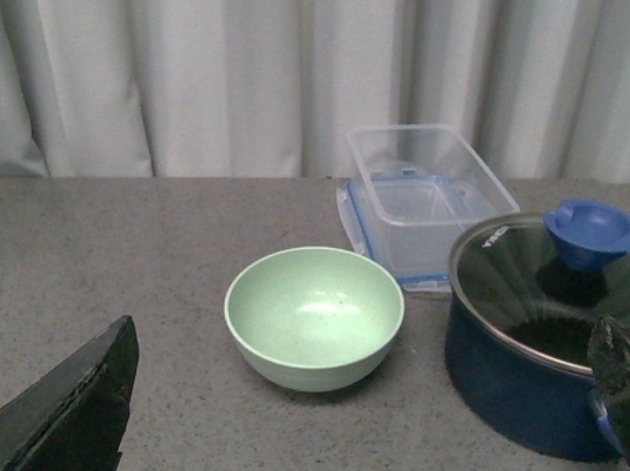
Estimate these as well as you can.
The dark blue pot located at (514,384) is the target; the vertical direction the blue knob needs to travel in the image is down.
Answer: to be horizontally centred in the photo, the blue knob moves left.
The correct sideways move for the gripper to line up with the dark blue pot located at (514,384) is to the right.
